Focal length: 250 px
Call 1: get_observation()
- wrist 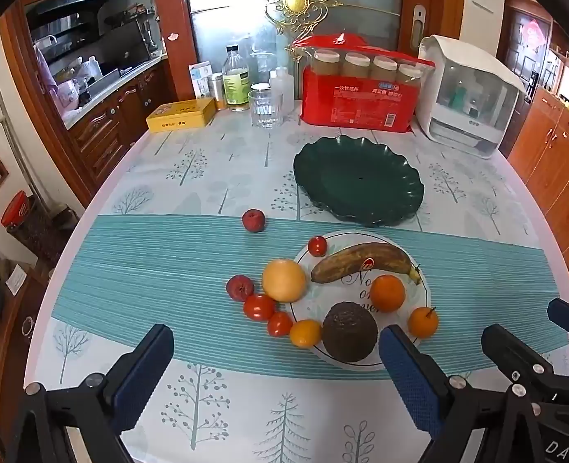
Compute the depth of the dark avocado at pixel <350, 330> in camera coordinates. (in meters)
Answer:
0.239 m from the camera.
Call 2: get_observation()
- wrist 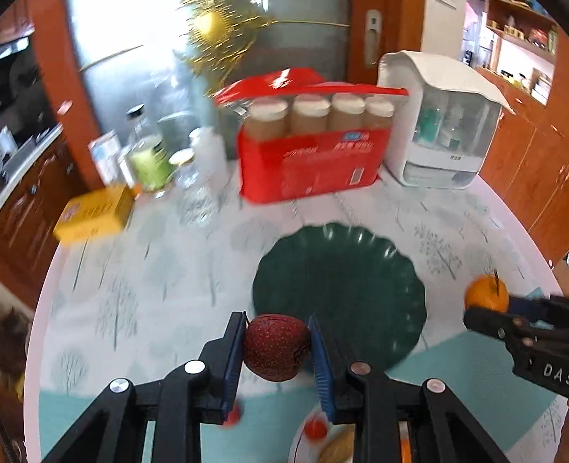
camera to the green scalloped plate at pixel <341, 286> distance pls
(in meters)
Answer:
About 0.344 m from the camera.
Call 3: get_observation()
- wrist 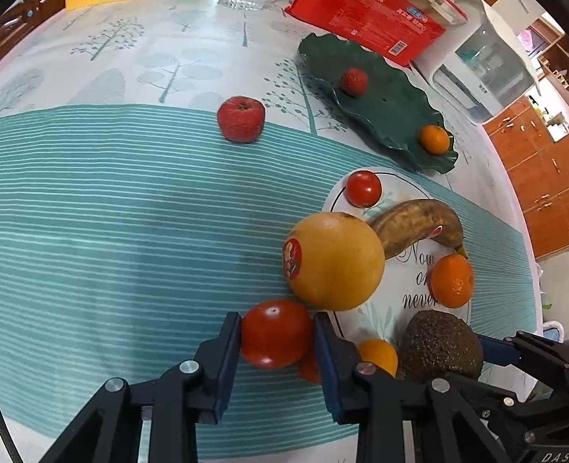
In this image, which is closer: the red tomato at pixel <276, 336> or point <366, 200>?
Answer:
Pretty sure it's the red tomato at pixel <276, 336>.
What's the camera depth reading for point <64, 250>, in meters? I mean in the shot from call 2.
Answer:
About 0.397 m.
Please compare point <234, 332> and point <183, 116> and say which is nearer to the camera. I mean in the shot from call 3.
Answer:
Point <234, 332>, I think.
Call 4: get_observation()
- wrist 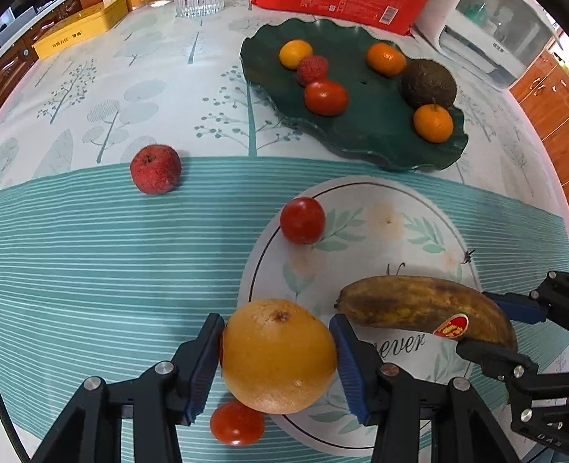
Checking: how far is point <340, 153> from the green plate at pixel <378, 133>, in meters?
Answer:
Just about 0.046 m.
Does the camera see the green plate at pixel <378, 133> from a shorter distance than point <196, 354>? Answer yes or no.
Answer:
no
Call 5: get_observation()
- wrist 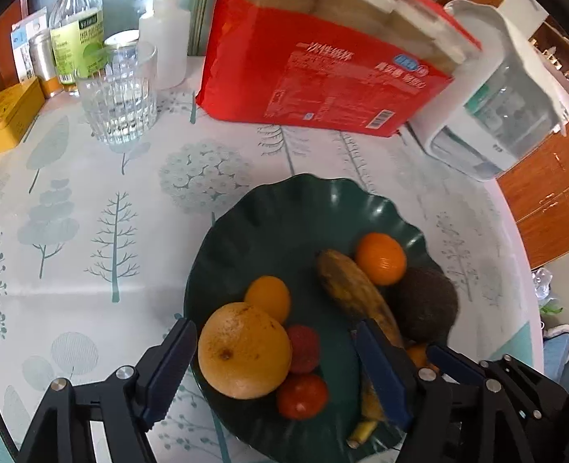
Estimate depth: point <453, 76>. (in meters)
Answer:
About 0.216 m.
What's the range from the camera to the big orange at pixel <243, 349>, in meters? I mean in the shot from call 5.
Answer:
0.114 m or so.
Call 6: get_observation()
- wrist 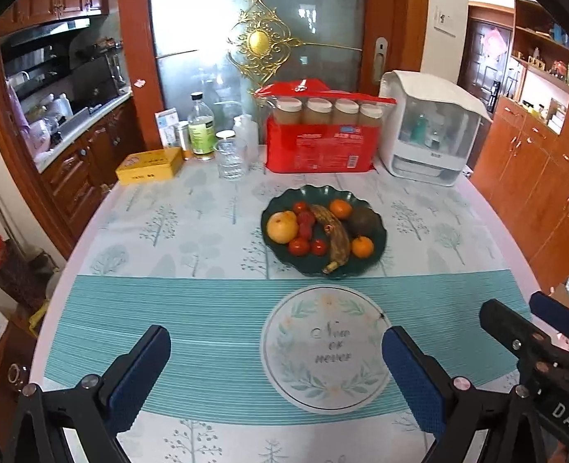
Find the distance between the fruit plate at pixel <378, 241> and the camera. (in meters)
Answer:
I'd say 0.448 m.
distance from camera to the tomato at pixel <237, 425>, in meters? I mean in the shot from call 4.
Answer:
Estimated at 0.097 m.
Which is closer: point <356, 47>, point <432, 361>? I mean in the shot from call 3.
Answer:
Point <432, 361> is closest.
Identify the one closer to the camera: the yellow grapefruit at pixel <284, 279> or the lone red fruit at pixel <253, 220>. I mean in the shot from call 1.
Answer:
The yellow grapefruit sits closer.
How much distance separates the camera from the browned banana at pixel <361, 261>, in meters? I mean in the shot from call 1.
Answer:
Estimated at 0.312 m.
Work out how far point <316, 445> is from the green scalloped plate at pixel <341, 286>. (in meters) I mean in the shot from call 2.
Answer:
Approximately 0.215 m.
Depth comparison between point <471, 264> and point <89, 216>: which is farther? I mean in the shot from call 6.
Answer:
Point <89, 216>, I'd say.
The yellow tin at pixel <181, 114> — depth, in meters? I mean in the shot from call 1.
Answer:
0.581 m, roughly.
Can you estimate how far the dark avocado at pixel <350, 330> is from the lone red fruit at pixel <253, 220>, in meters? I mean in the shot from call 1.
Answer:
Around 0.201 m, point to point.
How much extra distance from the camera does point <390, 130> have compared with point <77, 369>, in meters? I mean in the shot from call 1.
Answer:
Something like 0.355 m.
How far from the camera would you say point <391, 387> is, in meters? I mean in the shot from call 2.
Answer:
I'd estimate 0.059 m.
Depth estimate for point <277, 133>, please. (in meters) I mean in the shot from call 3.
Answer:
Its depth is about 0.189 m.
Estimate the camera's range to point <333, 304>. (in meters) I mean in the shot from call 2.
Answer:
0.326 m or so.
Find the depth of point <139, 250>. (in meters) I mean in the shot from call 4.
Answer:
I'd estimate 0.143 m.
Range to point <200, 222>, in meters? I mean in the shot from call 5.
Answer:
The depth is 0.199 m.
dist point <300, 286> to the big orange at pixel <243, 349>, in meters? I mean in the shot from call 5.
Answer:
Around 0.086 m, point to point.
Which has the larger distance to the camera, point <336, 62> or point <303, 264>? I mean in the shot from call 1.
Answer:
The farther one is point <336, 62>.
